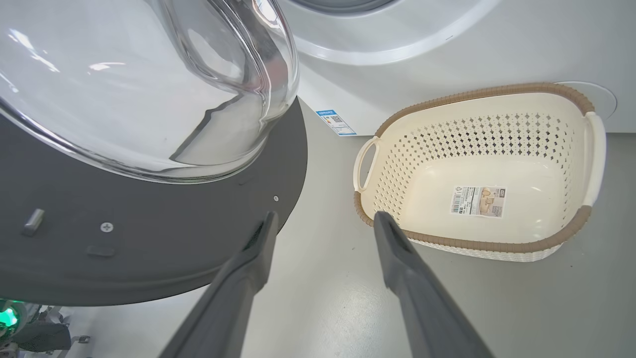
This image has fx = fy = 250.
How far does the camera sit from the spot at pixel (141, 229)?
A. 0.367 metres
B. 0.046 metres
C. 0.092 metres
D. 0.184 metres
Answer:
D. 0.184 metres
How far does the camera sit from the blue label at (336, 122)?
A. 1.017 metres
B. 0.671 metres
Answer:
B. 0.671 metres
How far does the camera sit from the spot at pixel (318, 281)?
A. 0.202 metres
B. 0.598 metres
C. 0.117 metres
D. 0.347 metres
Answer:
B. 0.598 metres
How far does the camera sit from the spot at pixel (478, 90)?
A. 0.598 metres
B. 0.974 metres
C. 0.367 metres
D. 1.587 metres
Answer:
C. 0.367 metres
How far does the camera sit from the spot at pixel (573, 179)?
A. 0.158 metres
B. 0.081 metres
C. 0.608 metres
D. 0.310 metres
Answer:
D. 0.310 metres
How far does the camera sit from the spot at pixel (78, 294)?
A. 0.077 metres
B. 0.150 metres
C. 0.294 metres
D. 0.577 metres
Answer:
B. 0.150 metres
